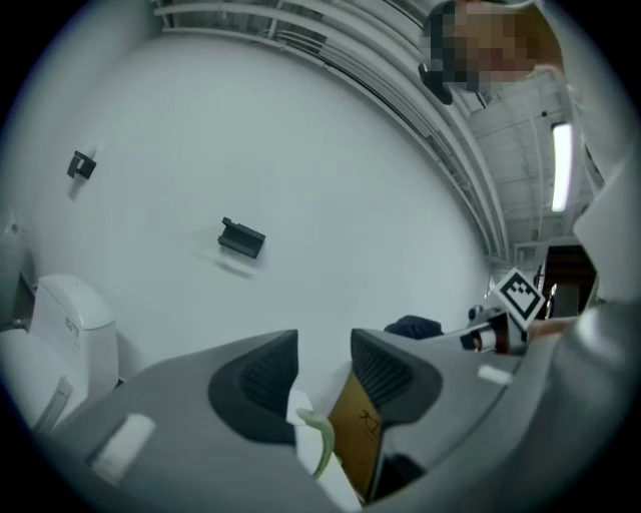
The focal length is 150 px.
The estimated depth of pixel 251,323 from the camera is 59.6 centimetres.
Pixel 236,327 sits 56.9 centimetres from the camera.
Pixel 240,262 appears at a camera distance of 59.0 centimetres.
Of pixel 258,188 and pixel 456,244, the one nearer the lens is pixel 258,188.
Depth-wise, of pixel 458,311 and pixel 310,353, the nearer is pixel 310,353.
